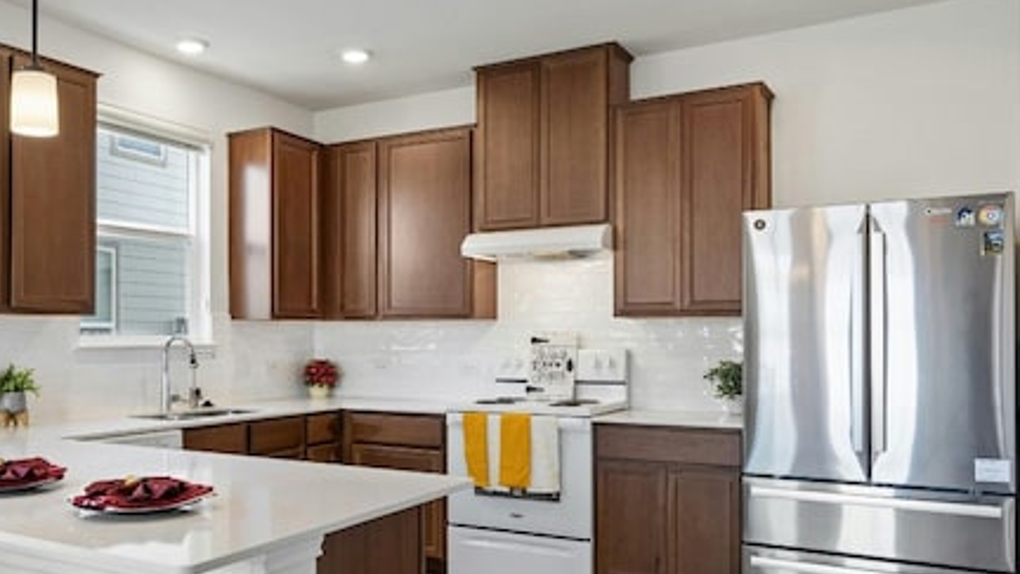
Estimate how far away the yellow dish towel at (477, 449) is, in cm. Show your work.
Edge pixels: (475, 411), (477, 487)
Actual size ~ 38.6 cm
Size in the image = sqrt((477 - 475)**2 + (487 - 411)**2) = 76 px
Focal length ~ 910 px
Depth = focal length * actual size / size in the image = 910 * 38.6 / 76 = 462.2 cm
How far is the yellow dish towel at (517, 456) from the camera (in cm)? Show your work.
Edge pixels: (516, 412), (514, 490)
Actual size ~ 38.5 cm
Size in the image = sqrt((516 - 514)**2 + (490 - 412)**2) = 78 px
Depth = focal length * actual size / size in the image = 910 * 38.5 / 78 = 449.2 cm
